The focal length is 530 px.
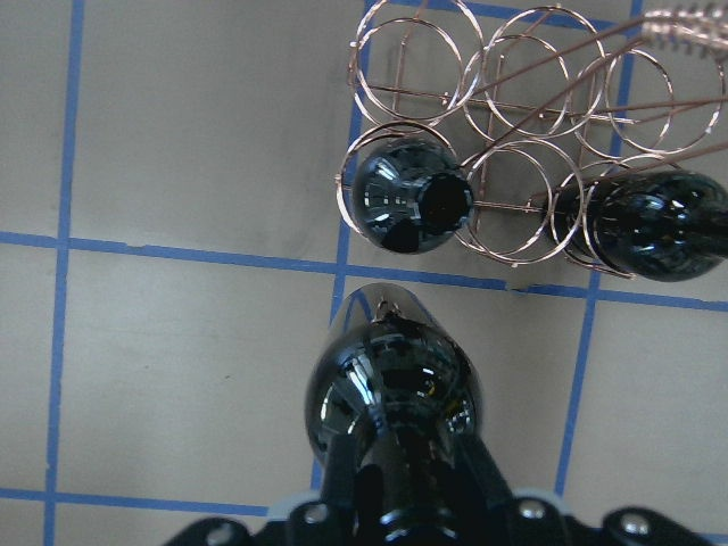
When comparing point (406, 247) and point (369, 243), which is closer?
point (406, 247)

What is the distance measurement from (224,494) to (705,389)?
1.567 ft

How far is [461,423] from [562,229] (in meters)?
0.28

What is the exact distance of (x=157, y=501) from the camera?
49.5cm

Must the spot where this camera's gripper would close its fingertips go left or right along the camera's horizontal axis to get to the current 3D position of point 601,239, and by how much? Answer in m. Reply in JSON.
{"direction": "right", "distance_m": 0.147}

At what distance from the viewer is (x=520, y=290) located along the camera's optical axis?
49.1cm

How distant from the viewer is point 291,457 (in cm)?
49.8

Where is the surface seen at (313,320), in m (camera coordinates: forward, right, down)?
(0.483, -0.053, 0.047)

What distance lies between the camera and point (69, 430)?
1.581 feet

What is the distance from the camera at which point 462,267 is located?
485mm

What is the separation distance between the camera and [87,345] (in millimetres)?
474

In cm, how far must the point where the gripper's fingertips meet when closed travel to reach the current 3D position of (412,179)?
15.3

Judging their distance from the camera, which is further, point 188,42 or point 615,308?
point 615,308

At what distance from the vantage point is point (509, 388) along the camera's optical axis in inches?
19.74

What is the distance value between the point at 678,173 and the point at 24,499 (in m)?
0.61

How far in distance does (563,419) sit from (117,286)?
0.43 metres

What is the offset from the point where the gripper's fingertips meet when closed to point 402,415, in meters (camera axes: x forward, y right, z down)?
(0.006, -0.001, -0.014)

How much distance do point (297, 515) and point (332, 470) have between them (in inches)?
0.79

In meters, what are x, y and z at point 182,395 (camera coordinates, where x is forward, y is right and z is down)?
(0.484, -0.173, 0.116)

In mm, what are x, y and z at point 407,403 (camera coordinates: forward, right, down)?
(174, 12, 44)

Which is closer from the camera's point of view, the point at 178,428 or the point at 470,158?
the point at 470,158

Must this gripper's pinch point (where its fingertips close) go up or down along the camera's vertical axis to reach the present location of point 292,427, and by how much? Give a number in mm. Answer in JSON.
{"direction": "down", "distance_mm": 88}

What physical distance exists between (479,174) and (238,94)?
0.733 feet

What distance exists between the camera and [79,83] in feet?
1.47

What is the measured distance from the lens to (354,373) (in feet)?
0.63
